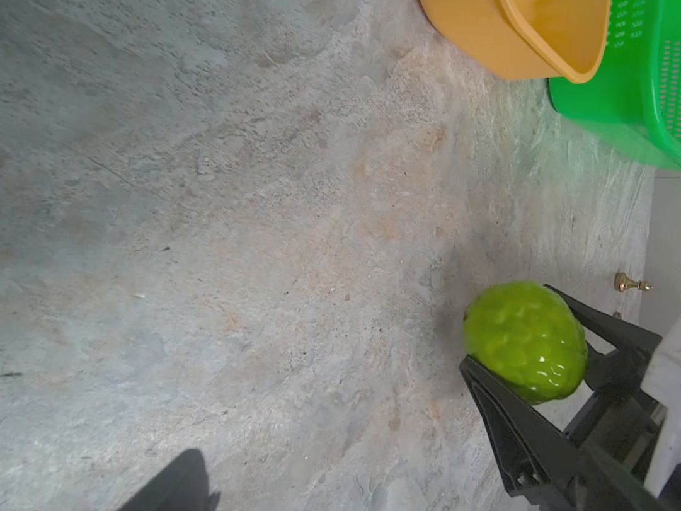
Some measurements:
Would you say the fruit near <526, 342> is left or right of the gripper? right
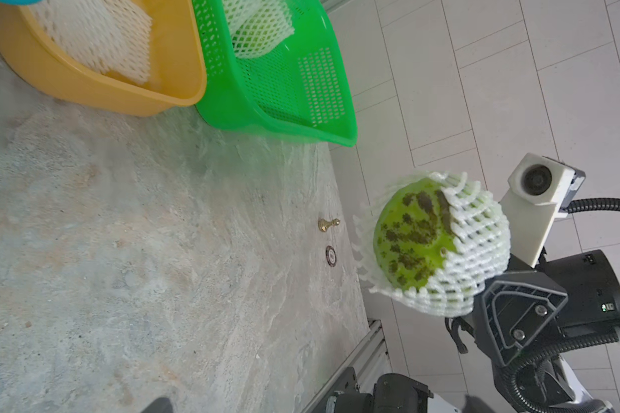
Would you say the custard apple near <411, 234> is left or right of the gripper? right
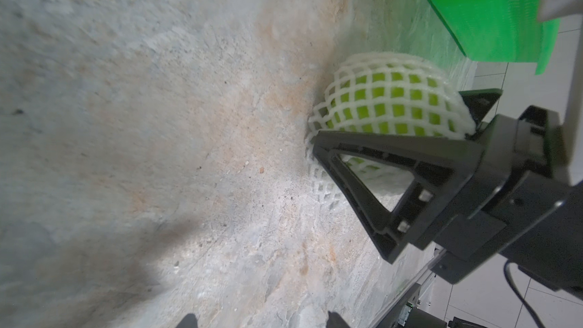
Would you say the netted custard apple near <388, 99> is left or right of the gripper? right
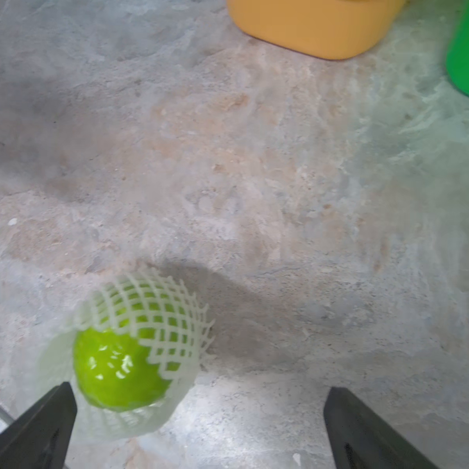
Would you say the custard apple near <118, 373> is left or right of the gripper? left
